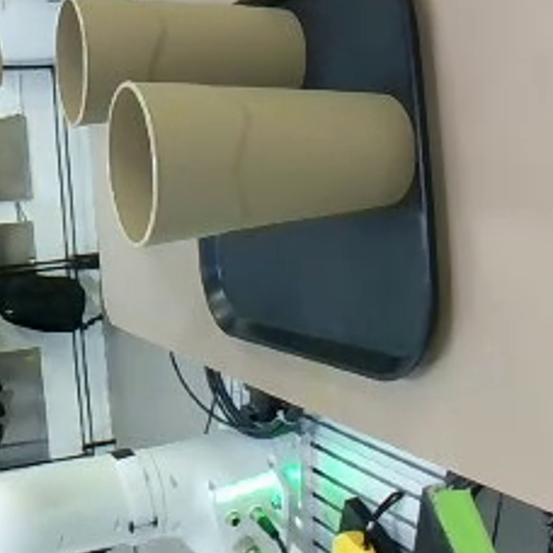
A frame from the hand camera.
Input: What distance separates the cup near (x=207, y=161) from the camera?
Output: 42.7 centimetres
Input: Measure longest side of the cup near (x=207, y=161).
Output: 17.2 centimetres
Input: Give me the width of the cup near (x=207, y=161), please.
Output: 7.0 centimetres
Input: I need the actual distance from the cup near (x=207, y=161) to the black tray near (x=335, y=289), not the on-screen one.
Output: 19.6 centimetres
